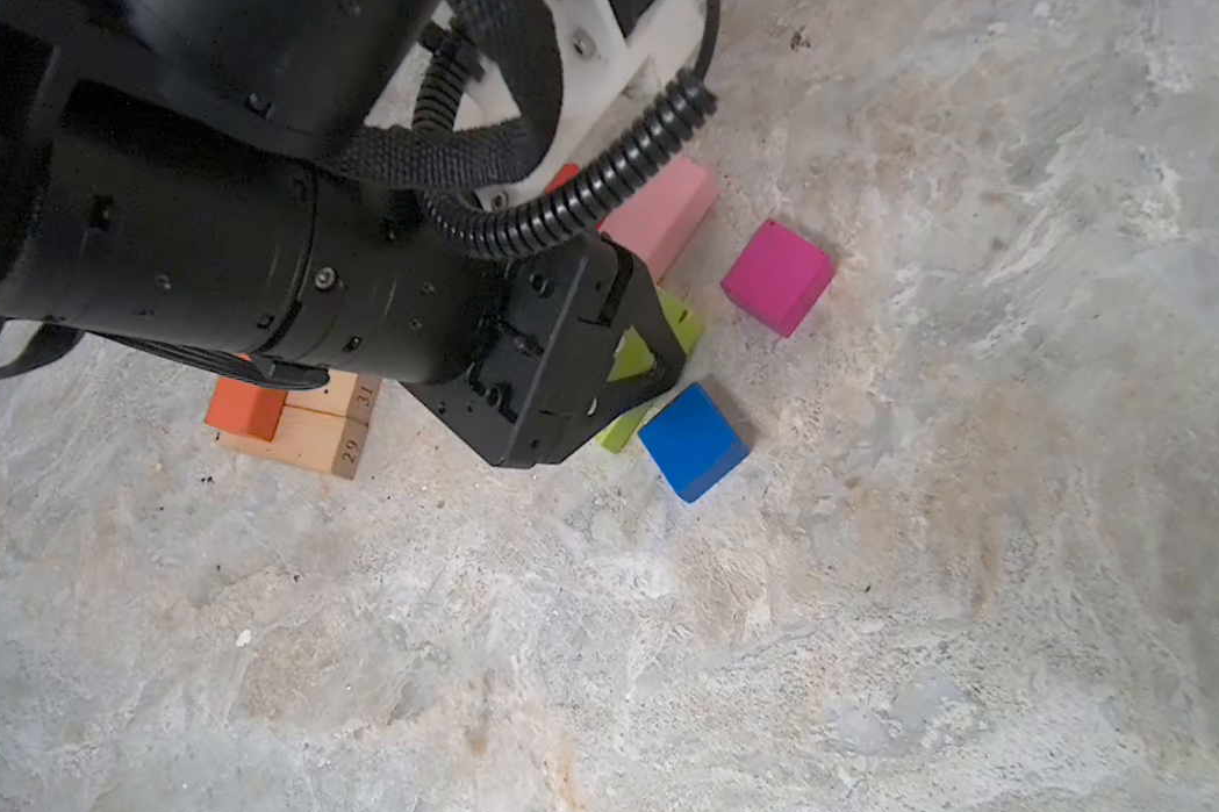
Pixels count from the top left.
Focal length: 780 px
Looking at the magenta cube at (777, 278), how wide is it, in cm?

The magenta cube at (777, 278): about 3.3 cm.

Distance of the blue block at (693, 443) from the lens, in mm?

It's 289 mm away.

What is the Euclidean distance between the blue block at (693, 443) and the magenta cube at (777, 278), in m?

I get 0.066 m.

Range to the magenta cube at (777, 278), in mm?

That's 292 mm.

